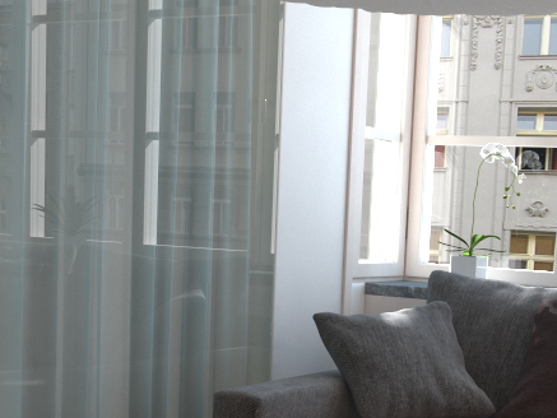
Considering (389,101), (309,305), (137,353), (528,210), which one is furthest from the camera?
(528,210)

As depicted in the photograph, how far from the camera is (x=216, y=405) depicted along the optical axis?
309 cm

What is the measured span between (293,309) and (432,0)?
1.83 meters

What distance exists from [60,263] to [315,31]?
1404 mm

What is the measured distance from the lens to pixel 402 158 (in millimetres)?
4481

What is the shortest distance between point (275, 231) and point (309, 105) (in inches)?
18.0

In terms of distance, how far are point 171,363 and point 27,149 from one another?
0.80 m

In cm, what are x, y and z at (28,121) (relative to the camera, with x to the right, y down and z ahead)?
(-59, -20, 282)

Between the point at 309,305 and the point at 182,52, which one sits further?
the point at 309,305

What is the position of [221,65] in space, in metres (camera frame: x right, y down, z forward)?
(-0.16, -0.42, 3.46)

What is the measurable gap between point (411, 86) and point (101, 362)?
1985 millimetres

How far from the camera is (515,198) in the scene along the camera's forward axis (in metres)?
63.5

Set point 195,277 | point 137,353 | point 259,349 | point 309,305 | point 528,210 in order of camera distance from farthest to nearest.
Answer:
point 528,210 > point 309,305 > point 259,349 > point 195,277 > point 137,353

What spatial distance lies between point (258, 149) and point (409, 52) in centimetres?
111

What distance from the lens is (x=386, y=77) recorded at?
127 feet

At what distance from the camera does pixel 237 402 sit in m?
3.05

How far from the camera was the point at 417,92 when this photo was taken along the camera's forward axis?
4518 millimetres

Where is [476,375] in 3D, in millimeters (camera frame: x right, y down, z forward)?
(629, 526, 3535)

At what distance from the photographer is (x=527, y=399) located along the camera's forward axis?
10.8ft

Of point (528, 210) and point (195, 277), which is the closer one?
point (195, 277)

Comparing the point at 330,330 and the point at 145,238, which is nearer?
the point at 145,238

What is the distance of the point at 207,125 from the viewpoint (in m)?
3.41

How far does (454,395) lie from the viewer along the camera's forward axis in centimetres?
337
